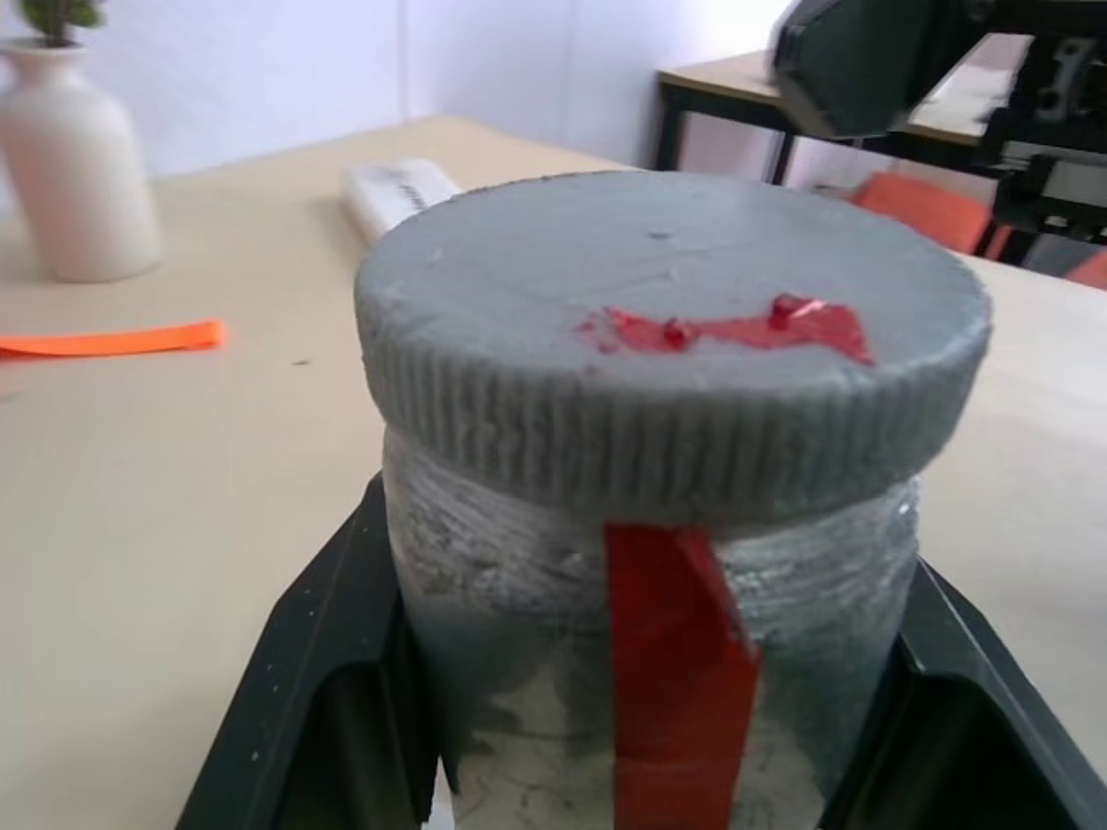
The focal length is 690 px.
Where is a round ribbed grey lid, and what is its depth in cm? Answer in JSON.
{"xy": [716, 431], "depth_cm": 5.0}
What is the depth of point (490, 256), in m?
0.059
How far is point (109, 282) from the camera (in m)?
0.434
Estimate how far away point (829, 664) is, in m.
0.056
